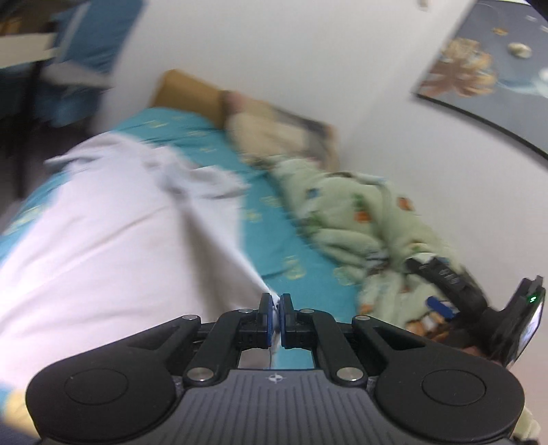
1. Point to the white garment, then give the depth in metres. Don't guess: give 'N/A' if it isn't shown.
113,233, 0.32 metres
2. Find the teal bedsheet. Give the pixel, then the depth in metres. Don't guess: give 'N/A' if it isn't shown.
274,219, 0.69 metres
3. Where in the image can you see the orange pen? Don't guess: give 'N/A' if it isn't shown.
N/A
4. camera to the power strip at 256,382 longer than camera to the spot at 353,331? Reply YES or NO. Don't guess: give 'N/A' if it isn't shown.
N/A
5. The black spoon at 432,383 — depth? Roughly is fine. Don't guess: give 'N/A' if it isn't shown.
N/A
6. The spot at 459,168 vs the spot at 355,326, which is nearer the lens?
The spot at 355,326.
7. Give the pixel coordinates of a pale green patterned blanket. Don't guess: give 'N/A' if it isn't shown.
356,223
